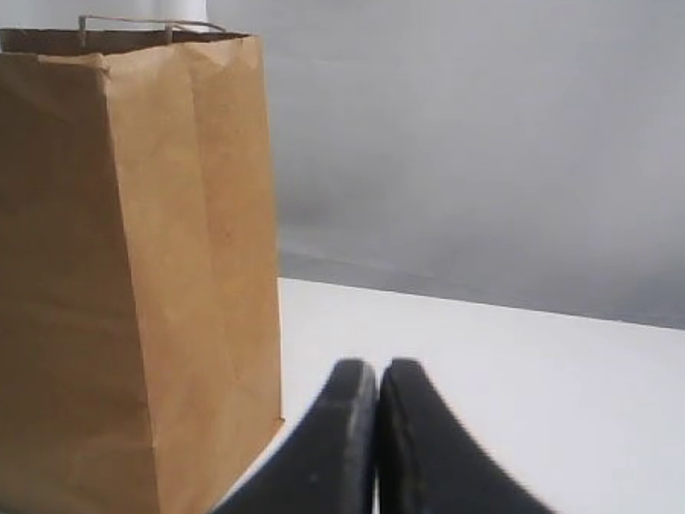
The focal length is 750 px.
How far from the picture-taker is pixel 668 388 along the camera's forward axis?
0.581 metres

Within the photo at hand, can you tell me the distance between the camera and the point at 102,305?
0.383 metres

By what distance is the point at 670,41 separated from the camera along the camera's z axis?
69.4cm

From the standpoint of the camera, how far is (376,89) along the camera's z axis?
83.7 centimetres

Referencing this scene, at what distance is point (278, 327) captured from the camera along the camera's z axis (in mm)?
519

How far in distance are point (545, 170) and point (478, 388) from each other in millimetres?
300

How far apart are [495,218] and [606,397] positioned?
0.302 m

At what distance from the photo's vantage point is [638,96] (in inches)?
28.47

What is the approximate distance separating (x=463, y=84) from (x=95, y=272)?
1.709ft

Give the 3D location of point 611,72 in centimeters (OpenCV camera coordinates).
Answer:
(26.1, -18.0, 72.5)

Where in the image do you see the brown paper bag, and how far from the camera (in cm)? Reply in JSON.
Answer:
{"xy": [80, 275], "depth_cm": 37.9}

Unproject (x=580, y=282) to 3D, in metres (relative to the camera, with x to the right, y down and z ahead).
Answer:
(0.260, 0.028, 0.817)

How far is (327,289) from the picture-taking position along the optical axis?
771mm

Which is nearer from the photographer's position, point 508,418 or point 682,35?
point 508,418

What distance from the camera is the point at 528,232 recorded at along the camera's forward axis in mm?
820

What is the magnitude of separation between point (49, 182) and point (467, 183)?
0.545 m

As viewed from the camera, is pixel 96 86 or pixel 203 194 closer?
pixel 96 86

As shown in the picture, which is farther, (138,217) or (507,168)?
(507,168)
